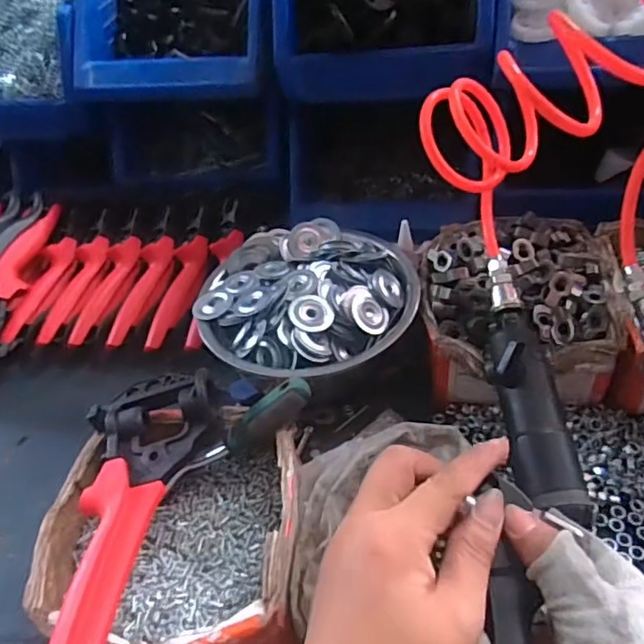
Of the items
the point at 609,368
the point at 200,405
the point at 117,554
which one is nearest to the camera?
the point at 117,554

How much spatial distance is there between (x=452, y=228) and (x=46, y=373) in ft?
1.354

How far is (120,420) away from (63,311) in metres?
0.240

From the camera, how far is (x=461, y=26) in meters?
0.506

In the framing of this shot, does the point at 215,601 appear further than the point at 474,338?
No

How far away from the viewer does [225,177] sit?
0.629 metres

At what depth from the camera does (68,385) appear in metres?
0.542

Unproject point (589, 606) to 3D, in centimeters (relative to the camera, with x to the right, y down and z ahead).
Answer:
(11.2, 11.9, 23.9)

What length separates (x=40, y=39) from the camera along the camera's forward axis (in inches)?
25.18

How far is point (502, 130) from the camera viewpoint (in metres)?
0.461

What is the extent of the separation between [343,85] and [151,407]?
35.5 cm

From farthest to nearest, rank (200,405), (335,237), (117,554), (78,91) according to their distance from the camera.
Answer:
(78,91) > (335,237) > (200,405) > (117,554)

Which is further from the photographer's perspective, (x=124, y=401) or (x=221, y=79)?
(x=221, y=79)

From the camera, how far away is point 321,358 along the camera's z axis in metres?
0.439

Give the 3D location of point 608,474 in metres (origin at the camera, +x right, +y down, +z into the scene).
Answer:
(0.204, 0.109, 0.407)

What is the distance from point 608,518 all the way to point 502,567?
0.529 ft

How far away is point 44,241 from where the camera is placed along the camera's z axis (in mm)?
616

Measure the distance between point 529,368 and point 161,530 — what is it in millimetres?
272

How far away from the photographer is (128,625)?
33.8 centimetres

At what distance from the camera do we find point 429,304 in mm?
456

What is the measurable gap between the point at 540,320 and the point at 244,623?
298mm

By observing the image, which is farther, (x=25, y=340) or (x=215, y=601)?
(x=25, y=340)

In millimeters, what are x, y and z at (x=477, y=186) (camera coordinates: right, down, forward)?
(123, -108, 454)
